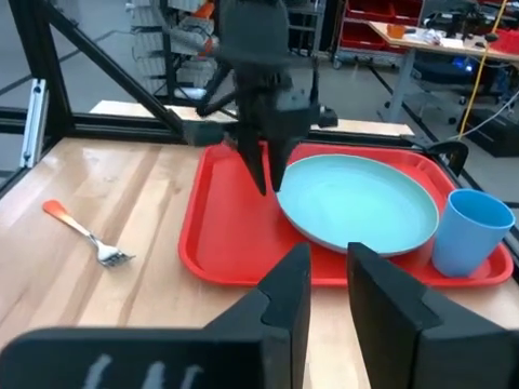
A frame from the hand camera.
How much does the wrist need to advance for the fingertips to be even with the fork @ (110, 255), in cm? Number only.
27.3
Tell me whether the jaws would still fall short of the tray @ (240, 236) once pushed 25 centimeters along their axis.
Yep.
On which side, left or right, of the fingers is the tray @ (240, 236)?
left
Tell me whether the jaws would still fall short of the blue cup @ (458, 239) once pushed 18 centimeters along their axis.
Yep.
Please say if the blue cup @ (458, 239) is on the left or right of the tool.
right
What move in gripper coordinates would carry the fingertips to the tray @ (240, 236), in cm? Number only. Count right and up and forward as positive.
[-8.2, -16.3, 33.5]
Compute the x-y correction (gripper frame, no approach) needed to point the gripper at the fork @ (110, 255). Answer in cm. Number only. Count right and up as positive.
[-23.0, -15.8]
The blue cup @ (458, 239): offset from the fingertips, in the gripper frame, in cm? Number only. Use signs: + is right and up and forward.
[18.9, -13.9, 28.0]
